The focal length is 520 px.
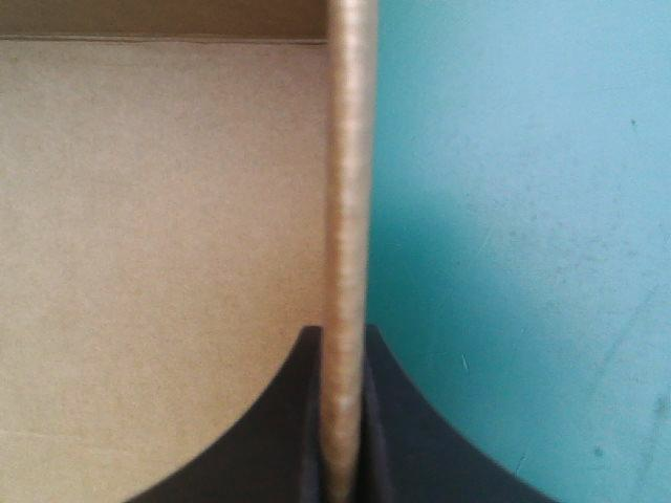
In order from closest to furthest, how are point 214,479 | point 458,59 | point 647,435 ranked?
point 214,479, point 647,435, point 458,59

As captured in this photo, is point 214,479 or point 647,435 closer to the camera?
point 214,479

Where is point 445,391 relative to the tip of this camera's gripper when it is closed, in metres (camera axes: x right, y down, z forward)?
(0.060, 0.059, 0.165)

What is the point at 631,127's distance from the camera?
273mm

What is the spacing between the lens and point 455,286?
29.2 centimetres

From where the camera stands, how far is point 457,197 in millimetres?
297

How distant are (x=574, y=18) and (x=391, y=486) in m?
0.30

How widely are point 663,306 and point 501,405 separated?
0.09 m

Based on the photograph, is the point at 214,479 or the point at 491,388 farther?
the point at 491,388

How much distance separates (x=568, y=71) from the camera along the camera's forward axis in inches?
11.26

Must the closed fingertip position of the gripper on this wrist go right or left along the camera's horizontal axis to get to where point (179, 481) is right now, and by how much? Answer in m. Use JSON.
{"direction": "left", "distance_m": 0.020}

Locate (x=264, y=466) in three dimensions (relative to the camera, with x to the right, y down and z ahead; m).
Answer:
(-0.009, 0.030, 0.066)

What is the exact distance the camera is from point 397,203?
30.8 cm

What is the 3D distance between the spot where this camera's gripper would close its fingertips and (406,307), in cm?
18.2

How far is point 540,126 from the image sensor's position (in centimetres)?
28.7

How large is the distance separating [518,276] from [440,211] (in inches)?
2.17

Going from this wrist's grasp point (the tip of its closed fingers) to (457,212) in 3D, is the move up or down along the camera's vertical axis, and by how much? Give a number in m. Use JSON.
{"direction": "up", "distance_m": 0.041}

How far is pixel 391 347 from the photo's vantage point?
0.30 metres

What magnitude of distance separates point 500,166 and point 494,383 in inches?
4.69

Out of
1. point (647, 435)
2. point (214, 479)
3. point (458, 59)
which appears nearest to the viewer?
point (214, 479)

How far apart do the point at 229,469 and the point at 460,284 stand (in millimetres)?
241

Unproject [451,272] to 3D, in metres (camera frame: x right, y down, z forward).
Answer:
(0.066, 0.026, 0.293)

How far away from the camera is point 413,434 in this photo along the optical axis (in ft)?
0.25

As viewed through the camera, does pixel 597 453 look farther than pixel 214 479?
Yes

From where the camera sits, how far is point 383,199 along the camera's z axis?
31.1 centimetres

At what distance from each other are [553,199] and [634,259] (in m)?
0.05

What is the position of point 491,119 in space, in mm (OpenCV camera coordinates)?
(89, -61, 296)
